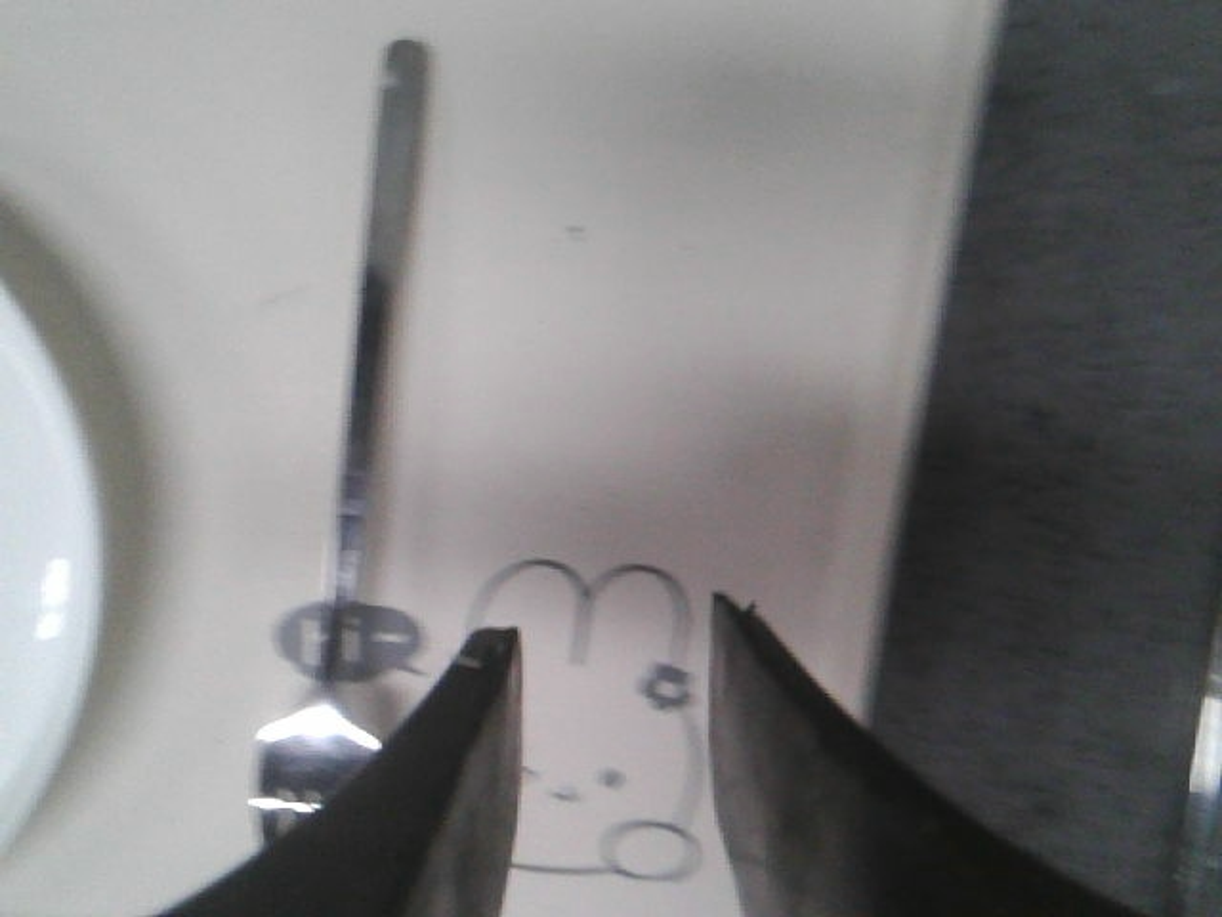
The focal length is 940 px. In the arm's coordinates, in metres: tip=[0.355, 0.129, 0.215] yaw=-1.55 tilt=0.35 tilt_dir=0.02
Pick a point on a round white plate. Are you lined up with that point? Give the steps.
Round white plate: at (48, 497)
Where the gripper would land: (624, 578)
Offset right in the image ≈ -0.115 m
Offset up in the image ≈ 0.022 m
Image right, in the arm's axes = (cos(yaw), sin(yaw)) = (cos(-1.55), sin(-1.55)) = (0.021, -1.000)
Image up, in the arm's axes = (-sin(yaw), cos(yaw)) = (1.000, 0.021)
Move = offset right * image right + offset up * image up = -0.115 * (0.021, -1.000) + 0.022 * (1.000, 0.021) = (0.020, 0.115) m
New position = tip + move = (0.355, 0.129) + (0.020, 0.115) = (0.375, 0.244) m
Distance to move = sqrt(0.020^2 + 0.115^2) = 0.117 m
Lined up (within 0.02 m)? 0.117 >= 0.02, so no
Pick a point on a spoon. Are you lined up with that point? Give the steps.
Spoon: at (312, 749)
Where the gripper would land: (624, 578)
Offset right in the image ≈ -0.069 m
Offset up in the image ≈ -0.035 m
Image right, in the arm's axes = (cos(yaw), sin(yaw)) = (cos(-1.55), sin(-1.55)) = (0.021, -1.000)
Image up, in the arm's axes = (-sin(yaw), cos(yaw)) = (1.000, 0.021)
Move = offset right * image right + offset up * image up = -0.069 * (0.021, -1.000) + (-0.035) * (1.000, 0.021) = (-0.036, 0.068) m
New position = tip + move = (0.355, 0.129) + (-0.036, 0.068) = (0.319, 0.197) m
Distance to move = sqrt((-0.036)^2 + 0.068^2) = 0.077 m
Lined up (within 0.02 m)? 0.077 >= 0.02, so no
